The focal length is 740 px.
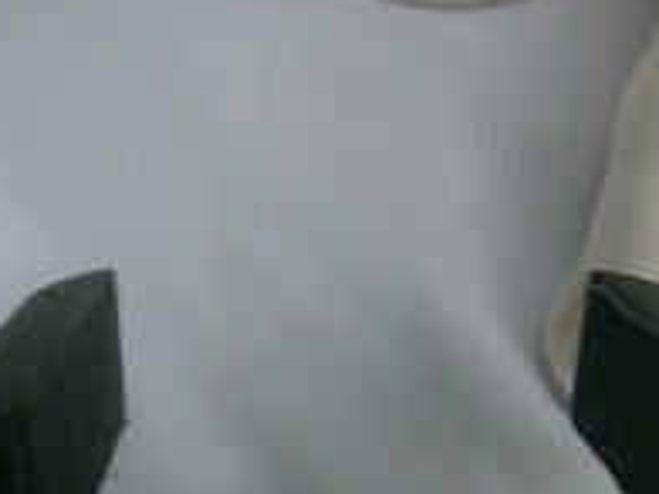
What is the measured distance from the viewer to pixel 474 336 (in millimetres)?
134

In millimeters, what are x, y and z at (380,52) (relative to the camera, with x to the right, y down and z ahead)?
(9, -37, 143)

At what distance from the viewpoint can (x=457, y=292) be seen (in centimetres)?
13.5

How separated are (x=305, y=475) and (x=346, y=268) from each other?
0.122ft

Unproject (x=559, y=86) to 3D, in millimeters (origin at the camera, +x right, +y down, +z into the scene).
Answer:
(44, -31, 145)

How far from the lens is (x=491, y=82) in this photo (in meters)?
0.144

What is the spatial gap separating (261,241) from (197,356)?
2.4 cm

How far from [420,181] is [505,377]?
0.128ft

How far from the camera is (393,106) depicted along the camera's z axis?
0.462 feet

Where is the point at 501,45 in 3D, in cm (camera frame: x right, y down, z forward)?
(3.3, -3.9, 14.5)

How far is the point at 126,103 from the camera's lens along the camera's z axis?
0.445 feet

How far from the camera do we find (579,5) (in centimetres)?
14.9

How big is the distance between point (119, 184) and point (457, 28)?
0.232ft

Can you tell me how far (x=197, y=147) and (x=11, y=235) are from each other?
37mm

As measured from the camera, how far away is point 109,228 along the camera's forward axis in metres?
0.131

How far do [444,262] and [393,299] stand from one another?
0.012 meters

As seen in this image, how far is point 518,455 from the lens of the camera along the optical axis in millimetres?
130

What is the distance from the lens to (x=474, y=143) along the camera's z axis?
14.1cm
